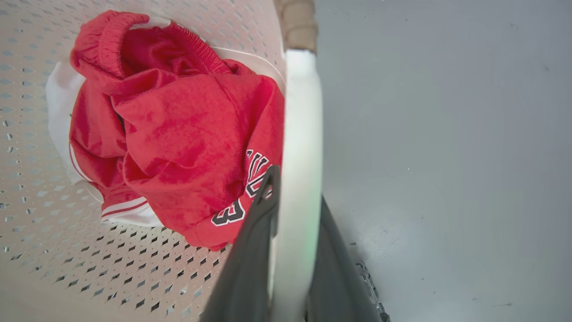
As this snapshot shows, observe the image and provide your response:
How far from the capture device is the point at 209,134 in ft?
0.57

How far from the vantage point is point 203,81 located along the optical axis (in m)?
0.17

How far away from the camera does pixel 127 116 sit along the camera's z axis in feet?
0.53

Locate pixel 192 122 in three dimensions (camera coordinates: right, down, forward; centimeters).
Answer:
(-7.0, -2.8, 17.0)

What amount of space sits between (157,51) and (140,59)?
0.02m

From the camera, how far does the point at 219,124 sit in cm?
17.5

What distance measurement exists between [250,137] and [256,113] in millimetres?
22

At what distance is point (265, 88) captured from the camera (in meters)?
0.20

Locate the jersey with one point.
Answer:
[178,134]

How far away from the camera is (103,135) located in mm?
189

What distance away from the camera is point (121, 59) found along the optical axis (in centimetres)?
17.8

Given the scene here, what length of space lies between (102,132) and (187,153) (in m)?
0.09

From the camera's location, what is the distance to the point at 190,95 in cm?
16.9

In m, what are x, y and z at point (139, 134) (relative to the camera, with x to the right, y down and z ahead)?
(-0.107, -0.018, 0.162)
